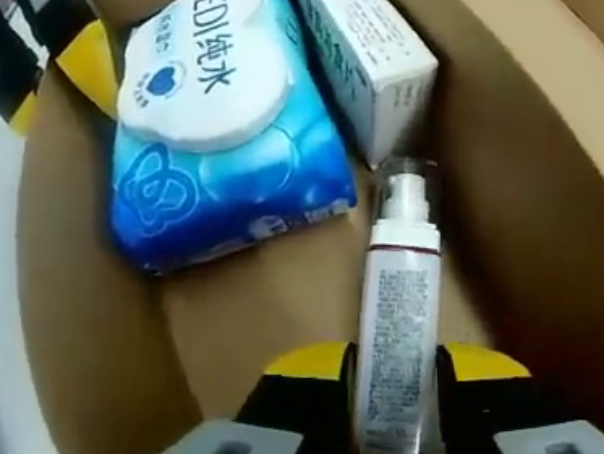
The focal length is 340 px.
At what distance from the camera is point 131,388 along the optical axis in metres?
0.10

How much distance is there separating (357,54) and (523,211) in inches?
3.20

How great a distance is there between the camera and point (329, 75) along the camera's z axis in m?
0.16

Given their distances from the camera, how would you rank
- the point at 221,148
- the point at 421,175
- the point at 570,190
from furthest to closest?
the point at 421,175 → the point at 221,148 → the point at 570,190

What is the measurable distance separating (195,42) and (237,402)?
154 mm

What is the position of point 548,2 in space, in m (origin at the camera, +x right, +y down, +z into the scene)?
(0.133, -0.129, 0.125)

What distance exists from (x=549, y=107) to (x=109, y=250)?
0.16m

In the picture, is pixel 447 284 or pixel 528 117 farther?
pixel 447 284

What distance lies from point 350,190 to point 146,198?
0.08m

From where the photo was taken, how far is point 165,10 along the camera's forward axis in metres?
0.14

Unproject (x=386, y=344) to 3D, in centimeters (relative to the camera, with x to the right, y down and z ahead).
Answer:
(2.7, 4.0, 10.9)

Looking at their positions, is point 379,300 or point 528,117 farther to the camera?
point 379,300

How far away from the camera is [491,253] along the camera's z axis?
120mm

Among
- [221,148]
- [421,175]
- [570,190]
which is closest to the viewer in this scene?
[570,190]

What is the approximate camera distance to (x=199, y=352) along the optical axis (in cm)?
14.5

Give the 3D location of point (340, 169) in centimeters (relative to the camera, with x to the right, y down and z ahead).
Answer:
(1.4, -2.0, 12.0)

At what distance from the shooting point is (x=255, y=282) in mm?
152

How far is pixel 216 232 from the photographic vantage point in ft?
0.42

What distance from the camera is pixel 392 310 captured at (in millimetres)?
113

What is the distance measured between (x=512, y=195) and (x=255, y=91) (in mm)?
96

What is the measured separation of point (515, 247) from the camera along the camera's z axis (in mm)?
103

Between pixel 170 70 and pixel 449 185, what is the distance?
0.13 m

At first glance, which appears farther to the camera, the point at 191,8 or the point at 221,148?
the point at 191,8
